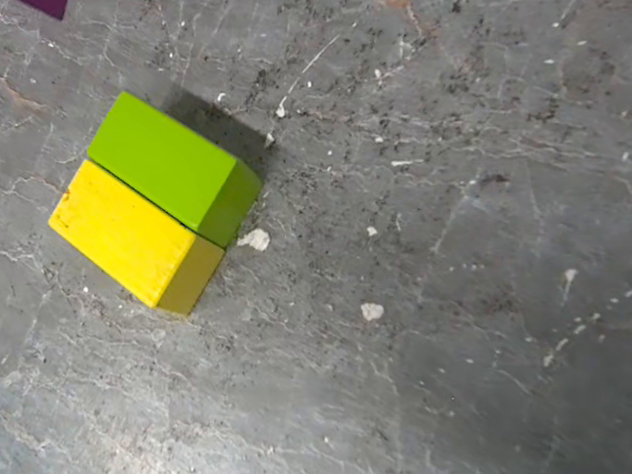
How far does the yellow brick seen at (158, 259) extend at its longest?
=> 2.5 inches.
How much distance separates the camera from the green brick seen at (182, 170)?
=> 9.0 inches.
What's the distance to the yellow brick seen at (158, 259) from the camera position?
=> 8.8 inches.
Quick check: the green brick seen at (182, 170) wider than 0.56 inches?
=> Yes.
